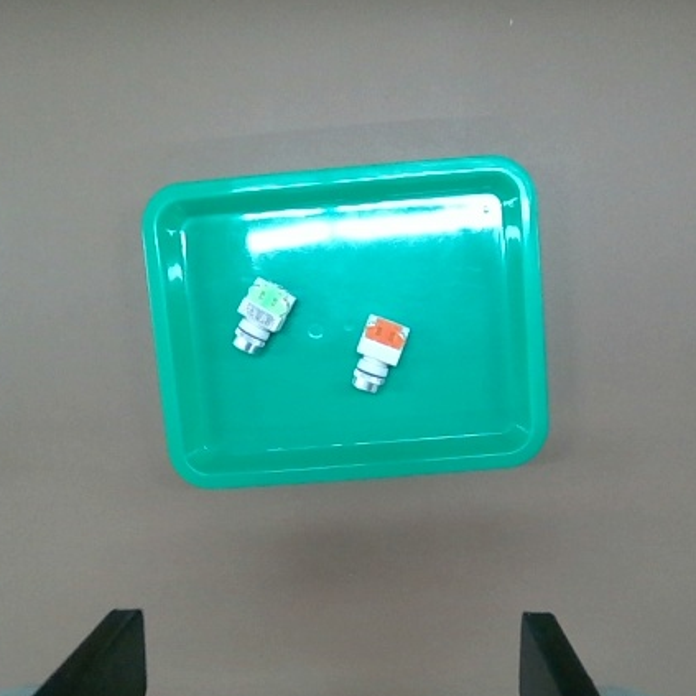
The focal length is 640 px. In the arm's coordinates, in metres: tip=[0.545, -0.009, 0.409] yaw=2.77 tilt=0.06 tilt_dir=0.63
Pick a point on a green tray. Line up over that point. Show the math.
Green tray: at (426, 245)
Where the gripper would land: (379, 390)
Gap right in the image ≈ 0.044 m
Gap up in the image ≈ 0.127 m
Image right, in the arm's axes = (cos(yaw), sin(yaw)) = (cos(2.77), sin(2.77)) = (-0.932, 0.363)
Image up, in the arm's axes = (-sin(yaw), cos(yaw)) = (-0.363, -0.932)
Move = gap right × image right + gap up × image up = 0.044 × (-0.932, 0.363) + 0.127 × (-0.363, -0.932) = (-0.087, -0.102) m
Goal = tip + move = (0.545, -0.009) + (-0.087, -0.102) = (0.458, -0.111) m
Distance to move = √((-0.087)² + (-0.102)²) = 0.134 m
Already lined up (within 0.02 m)? 0.134 ≥ 0.02, so no
